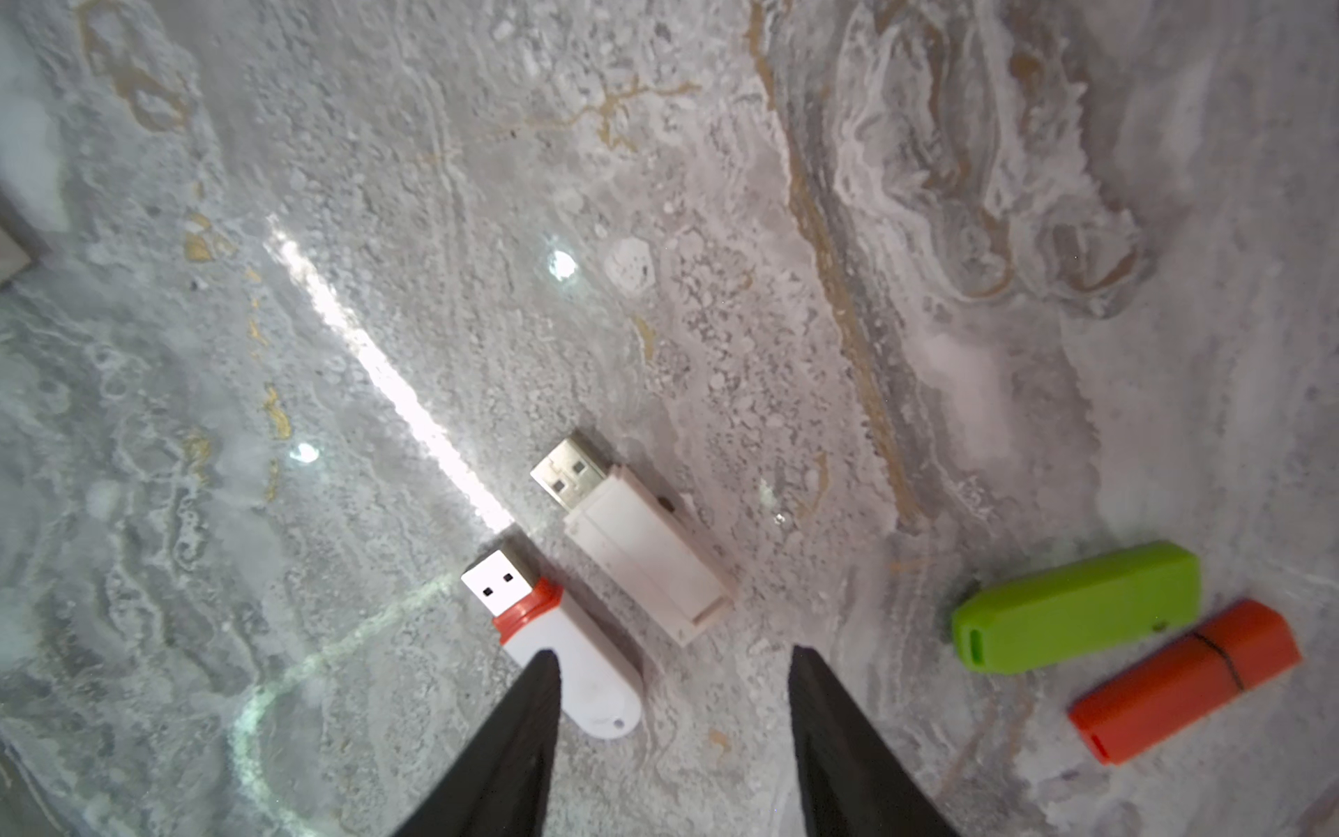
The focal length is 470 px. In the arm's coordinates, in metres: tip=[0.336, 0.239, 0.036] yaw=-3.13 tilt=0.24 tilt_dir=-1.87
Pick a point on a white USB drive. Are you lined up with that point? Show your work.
White USB drive: at (541, 620)
Spot straight below the gripper: (668, 625)
Error right in the image ≈ -0.029 m
Error up in the image ≈ 0.002 m
Image right, in the arm's axes = (cos(yaw), sin(yaw)) = (cos(-3.13), sin(-3.13)) = (-1.000, -0.012)
Image up, in the arm's axes = (-sin(yaw), cos(yaw)) = (0.012, -1.000)
Move = error right · image right + error up · image up = -0.029 · (-1.000, -0.012) + 0.002 · (0.012, -1.000) = (0.029, -0.002) m
Target = tip + move = (0.336, 0.239) + (0.029, -0.002) = (0.365, 0.237) m
Distance to move = √(0.029² + (-0.002)²) = 0.029 m
Lined up (within 0.02 m)? 0.029 ≥ 0.02, so no
